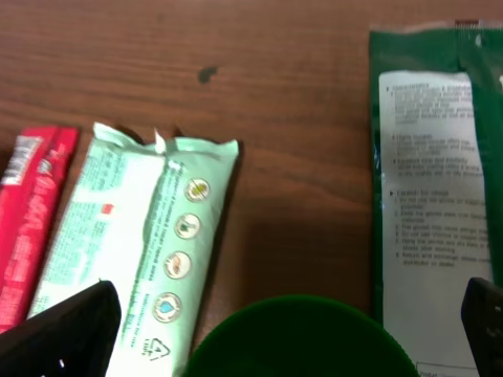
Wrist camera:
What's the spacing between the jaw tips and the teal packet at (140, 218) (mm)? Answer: The gap is 99 mm.
